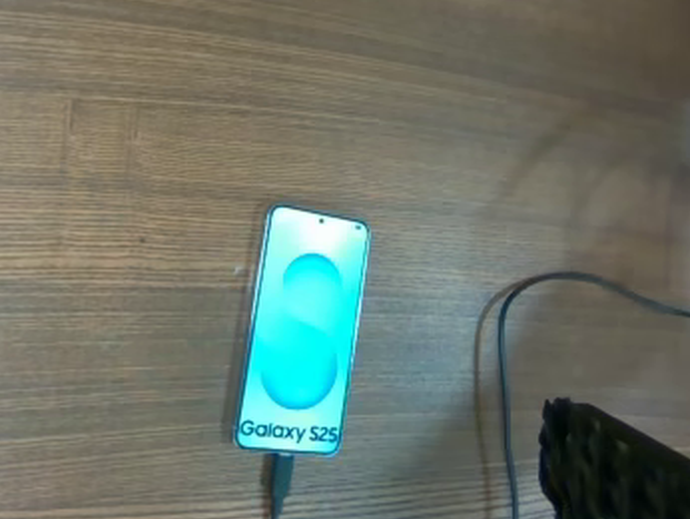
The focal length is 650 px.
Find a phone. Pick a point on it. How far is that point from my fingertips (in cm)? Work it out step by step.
Where the fingertips would meet: at (246, 432), depth ≈ 9.5 cm
Phone: at (306, 308), depth ≈ 39.7 cm
Forward = object depth - fingertip depth = 39.7 - 9.5 = 30.2 cm
Right of the fingertips ≈ 3.4 cm
Down from the fingertips ≈ 3.0 cm
Distance = sqrt(forward^2 + right^2 + down^2) = sqrt(30.2^2 + 3.4^2 + 3.0^2) = 30.5 cm
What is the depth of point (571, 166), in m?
0.49
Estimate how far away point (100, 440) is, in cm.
35.5
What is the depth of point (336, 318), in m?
0.40
